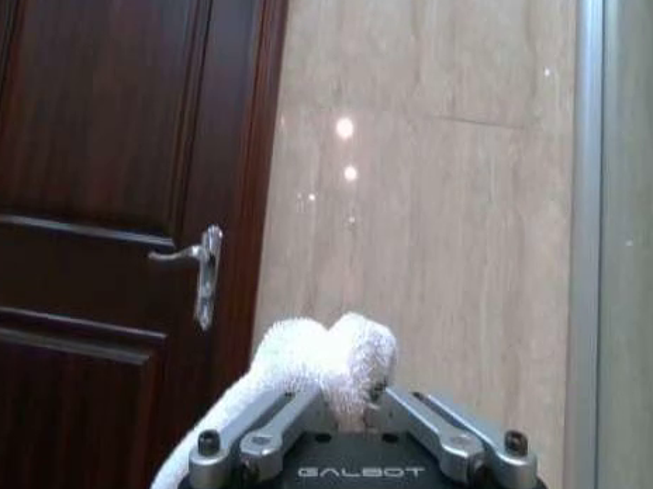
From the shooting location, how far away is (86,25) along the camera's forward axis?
3.258 feet

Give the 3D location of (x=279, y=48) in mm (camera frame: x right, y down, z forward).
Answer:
(-83, -264, 819)

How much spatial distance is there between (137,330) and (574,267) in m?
0.799

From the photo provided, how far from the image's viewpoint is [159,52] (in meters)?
0.970

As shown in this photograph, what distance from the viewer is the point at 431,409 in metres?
0.162

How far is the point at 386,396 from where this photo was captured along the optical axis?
176 mm

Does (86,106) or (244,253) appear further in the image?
(86,106)

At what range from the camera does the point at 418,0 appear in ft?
2.725

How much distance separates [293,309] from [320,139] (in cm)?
23.0

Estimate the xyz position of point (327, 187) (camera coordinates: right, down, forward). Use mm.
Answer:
(3, -74, 802)

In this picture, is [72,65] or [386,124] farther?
[72,65]

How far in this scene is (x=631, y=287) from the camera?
747mm

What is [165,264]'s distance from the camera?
0.913 metres

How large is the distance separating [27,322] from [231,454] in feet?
3.225

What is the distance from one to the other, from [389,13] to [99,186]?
2.096 feet

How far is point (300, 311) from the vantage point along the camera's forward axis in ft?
2.544

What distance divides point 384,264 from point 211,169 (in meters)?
0.390

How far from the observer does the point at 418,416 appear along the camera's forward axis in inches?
6.12

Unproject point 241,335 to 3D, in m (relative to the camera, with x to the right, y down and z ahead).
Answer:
(-0.139, 0.113, 0.761)

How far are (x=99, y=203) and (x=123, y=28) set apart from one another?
0.291m

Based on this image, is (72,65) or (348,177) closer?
(348,177)
